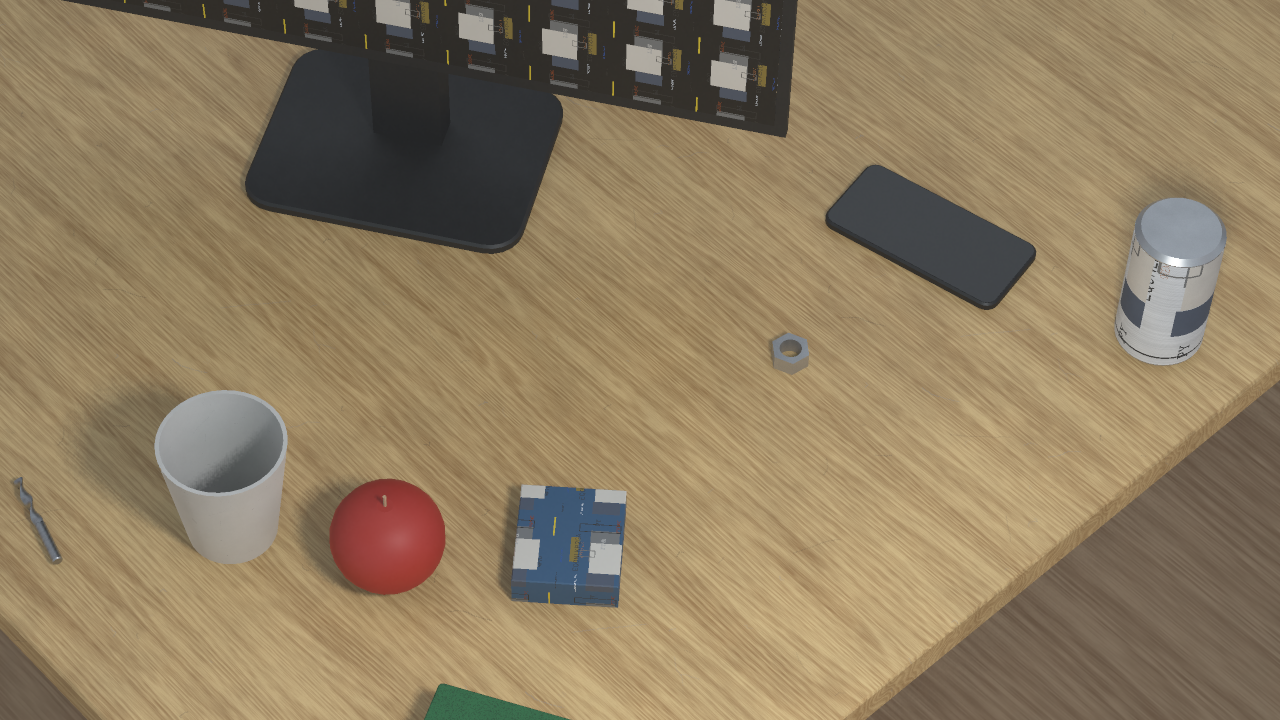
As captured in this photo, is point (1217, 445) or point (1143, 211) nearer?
point (1143, 211)

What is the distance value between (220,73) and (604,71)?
0.36 metres

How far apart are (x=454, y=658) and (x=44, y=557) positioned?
0.992 feet

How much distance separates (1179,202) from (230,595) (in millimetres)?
735

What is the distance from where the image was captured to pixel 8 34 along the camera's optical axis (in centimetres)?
261.7

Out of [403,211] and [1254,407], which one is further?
[1254,407]

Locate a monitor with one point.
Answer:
[470, 133]

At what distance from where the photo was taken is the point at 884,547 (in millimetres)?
2322

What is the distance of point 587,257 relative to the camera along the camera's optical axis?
97.76 inches

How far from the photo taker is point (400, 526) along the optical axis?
7.347 ft

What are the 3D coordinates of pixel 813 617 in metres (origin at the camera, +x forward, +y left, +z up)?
(2.284, -0.121, -0.180)

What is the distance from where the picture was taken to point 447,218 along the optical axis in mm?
2492

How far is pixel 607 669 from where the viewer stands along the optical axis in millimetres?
2255

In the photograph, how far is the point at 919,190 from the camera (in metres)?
2.52

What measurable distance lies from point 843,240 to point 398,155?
0.35 meters

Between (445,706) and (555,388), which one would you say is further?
(555,388)

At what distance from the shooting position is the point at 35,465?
2.35 metres

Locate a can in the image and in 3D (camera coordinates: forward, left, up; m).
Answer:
(1169, 281), at (2.347, -0.380, 0.056)

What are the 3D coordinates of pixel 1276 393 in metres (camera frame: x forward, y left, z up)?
(3.454, -0.671, -0.035)
